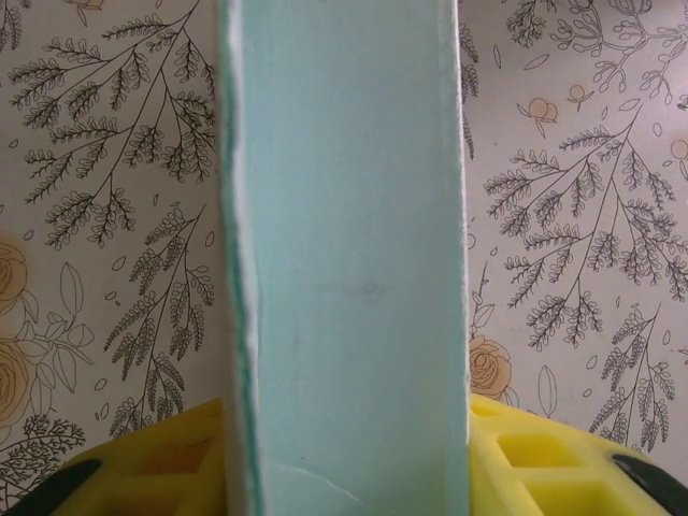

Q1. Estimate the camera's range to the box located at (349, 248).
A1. 66 millimeters

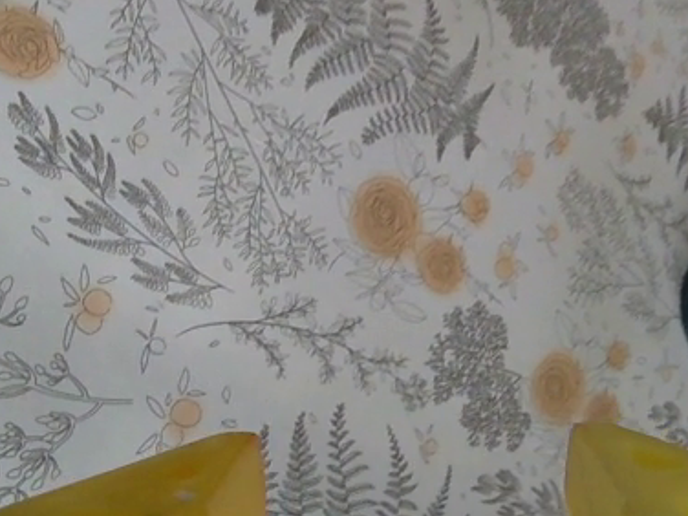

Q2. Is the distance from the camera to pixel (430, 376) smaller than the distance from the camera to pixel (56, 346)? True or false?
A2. false

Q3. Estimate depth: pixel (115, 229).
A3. 293 millimeters

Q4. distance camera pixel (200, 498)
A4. 76 millimeters

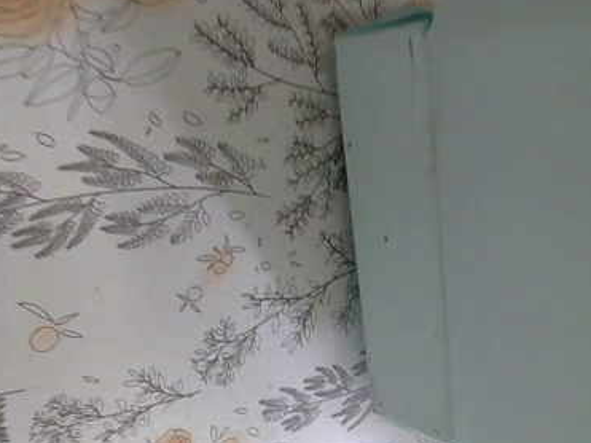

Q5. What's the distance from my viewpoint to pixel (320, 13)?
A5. 226 millimeters

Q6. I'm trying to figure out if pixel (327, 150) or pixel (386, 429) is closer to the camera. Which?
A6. pixel (327, 150)

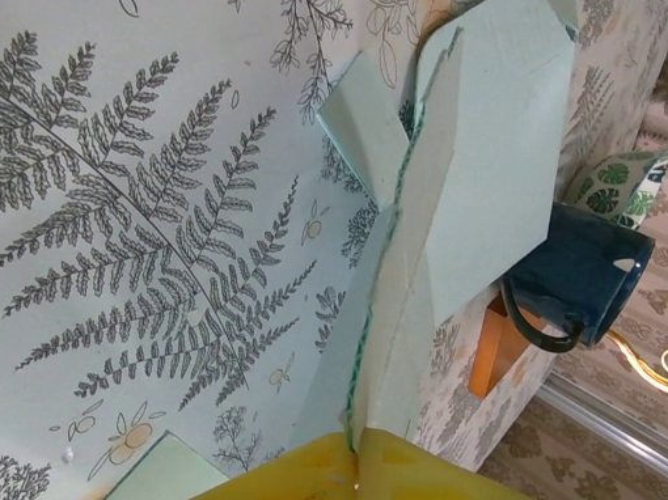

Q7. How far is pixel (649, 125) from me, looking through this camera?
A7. 549 millimeters

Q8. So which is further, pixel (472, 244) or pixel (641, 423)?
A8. pixel (641, 423)

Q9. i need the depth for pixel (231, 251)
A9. 176 millimeters

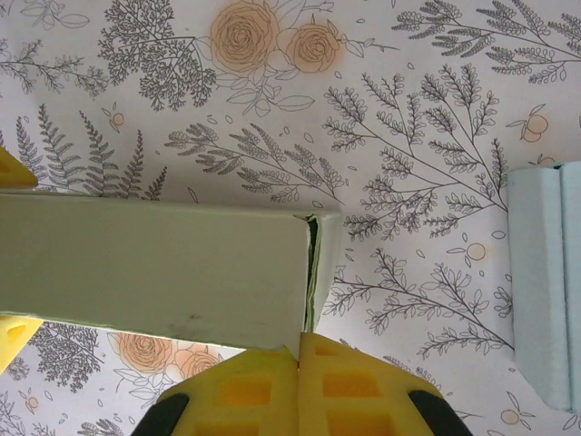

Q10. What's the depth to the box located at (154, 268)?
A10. 90 millimeters

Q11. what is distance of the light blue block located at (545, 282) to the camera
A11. 143 millimeters

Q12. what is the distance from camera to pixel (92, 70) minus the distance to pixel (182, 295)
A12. 132 millimeters

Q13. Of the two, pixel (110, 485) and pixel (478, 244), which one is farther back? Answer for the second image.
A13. pixel (478, 244)

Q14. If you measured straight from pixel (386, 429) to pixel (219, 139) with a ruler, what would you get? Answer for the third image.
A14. 163 millimeters

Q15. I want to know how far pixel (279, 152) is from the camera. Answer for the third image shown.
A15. 223 millimeters

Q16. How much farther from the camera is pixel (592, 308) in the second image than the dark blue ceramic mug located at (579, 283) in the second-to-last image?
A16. 85 millimeters

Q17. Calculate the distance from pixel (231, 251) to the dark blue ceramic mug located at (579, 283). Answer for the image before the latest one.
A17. 258 millimeters

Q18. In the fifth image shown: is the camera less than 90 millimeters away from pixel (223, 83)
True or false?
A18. false

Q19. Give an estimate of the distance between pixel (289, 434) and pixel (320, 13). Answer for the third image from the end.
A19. 161 millimeters

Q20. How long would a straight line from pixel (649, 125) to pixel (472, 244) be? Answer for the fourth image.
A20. 402 millimeters

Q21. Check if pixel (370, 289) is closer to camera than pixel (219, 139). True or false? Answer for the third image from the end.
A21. false

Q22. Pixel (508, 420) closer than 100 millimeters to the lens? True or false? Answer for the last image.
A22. false

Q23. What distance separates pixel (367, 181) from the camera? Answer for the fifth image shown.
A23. 192 millimeters

